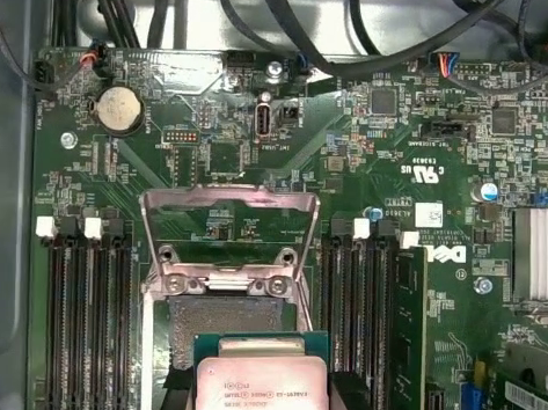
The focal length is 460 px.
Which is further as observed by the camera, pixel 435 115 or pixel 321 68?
pixel 435 115

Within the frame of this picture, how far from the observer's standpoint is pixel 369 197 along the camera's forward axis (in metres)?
0.221

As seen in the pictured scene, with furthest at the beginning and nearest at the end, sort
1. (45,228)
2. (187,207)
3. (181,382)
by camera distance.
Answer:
(187,207) > (45,228) > (181,382)

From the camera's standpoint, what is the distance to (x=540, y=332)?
0.226m

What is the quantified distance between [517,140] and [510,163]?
0.039 ft

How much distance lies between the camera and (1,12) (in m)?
0.178

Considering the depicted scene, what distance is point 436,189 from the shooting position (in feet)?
0.735

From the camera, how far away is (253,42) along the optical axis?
0.230m

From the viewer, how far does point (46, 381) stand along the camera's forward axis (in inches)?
7.78

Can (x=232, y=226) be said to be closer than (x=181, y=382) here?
No

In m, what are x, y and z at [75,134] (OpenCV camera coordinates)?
(-0.092, -0.033, 0.207)

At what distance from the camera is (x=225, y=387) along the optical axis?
0.464 feet

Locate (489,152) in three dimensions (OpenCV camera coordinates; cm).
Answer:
(10.3, -2.5, 22.7)

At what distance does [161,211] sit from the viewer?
0.687 ft

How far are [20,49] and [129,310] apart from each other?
0.127 metres

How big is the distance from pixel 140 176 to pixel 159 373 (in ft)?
0.299

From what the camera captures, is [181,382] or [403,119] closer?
[181,382]

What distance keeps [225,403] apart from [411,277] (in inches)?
3.83

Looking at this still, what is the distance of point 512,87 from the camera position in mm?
229

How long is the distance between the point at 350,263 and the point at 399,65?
9.7 cm

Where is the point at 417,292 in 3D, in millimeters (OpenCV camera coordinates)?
(58, 36, 191)

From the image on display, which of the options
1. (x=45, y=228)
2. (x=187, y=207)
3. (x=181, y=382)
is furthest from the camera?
(x=187, y=207)

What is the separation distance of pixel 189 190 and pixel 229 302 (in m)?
0.055
